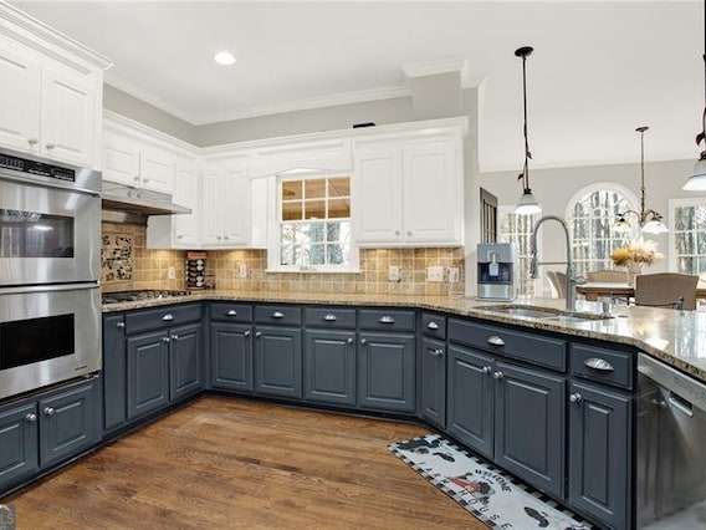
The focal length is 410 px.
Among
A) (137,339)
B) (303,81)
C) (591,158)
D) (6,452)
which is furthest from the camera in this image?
(591,158)

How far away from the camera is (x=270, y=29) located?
285 cm

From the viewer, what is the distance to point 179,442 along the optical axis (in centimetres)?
276

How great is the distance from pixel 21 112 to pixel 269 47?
1.69m

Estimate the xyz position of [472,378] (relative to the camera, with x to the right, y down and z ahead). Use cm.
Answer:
(73, 70, 258)

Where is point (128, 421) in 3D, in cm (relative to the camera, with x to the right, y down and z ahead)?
(-157, 109, 284)

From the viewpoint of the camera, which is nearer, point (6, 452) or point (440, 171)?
point (6, 452)

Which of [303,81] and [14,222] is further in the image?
[303,81]

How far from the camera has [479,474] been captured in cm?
240

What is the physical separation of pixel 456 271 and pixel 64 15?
11.2 feet

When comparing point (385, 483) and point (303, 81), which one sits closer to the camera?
point (385, 483)

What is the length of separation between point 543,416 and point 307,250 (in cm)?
269

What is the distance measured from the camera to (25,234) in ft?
6.97

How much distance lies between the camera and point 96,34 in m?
2.86

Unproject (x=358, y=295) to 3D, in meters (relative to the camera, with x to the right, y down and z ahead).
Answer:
(0.05, 0.27, 3.64)

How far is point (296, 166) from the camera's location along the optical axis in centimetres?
385

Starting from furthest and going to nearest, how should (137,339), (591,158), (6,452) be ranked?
(591,158) → (137,339) → (6,452)

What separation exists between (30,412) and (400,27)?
129 inches

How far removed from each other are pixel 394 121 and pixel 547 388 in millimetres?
2645

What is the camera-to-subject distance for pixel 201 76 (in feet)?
11.5

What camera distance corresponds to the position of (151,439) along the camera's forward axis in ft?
9.17

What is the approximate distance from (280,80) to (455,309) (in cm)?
247

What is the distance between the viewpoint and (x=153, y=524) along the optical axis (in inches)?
74.5
